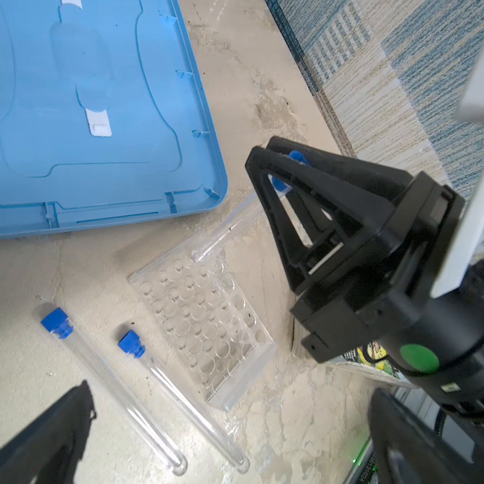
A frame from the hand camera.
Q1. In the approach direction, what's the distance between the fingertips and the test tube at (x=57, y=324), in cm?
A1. 10.3 centimeters

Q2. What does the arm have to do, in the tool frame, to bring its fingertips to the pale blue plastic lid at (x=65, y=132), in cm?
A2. Left: 14.4 centimeters, up: 5.7 centimeters, forward: 21.0 centimeters

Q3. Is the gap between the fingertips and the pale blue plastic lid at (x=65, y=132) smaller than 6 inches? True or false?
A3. False

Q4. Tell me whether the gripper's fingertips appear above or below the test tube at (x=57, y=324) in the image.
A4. Below

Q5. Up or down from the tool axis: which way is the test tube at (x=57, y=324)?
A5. Down

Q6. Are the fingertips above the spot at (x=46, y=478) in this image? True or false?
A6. True

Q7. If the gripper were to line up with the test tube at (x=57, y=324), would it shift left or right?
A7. Left

